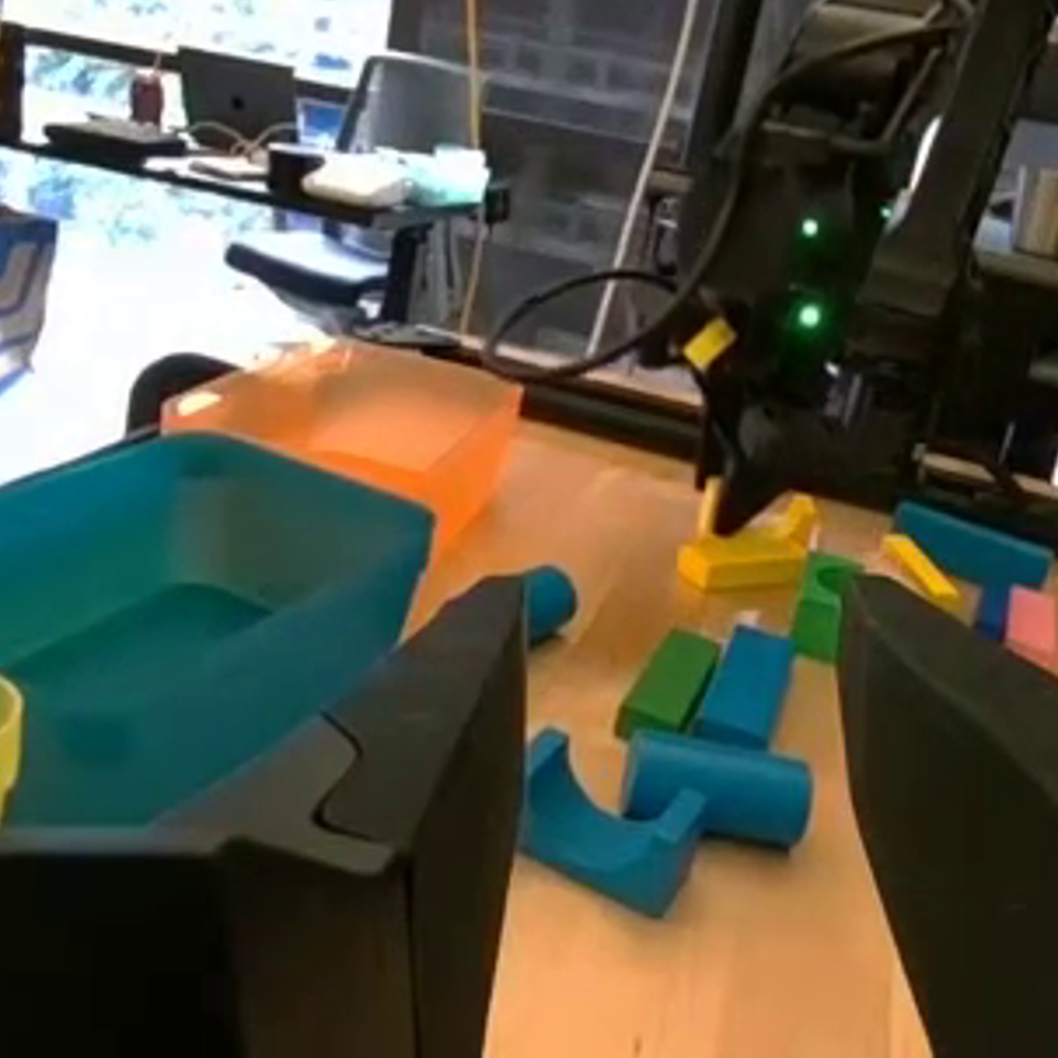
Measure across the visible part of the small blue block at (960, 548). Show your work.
Real size: about 8.7 cm
Endpoints: (895, 526), (1047, 579)
Apparent size = sqrt((1047 - 895)^2 + (579 - 526)^2) = 161 px
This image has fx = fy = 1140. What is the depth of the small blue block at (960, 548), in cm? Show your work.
Depth = focal length * real size / apparent size = 1140 * 8.7 / 161 = 61.6 cm
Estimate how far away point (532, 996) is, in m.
0.309
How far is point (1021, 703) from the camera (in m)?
0.077
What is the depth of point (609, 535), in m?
0.620
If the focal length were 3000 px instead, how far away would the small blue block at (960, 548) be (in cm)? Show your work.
Depth = focal length * real size / apparent size = 3000 * 8.7 / 161 = 162.1 cm
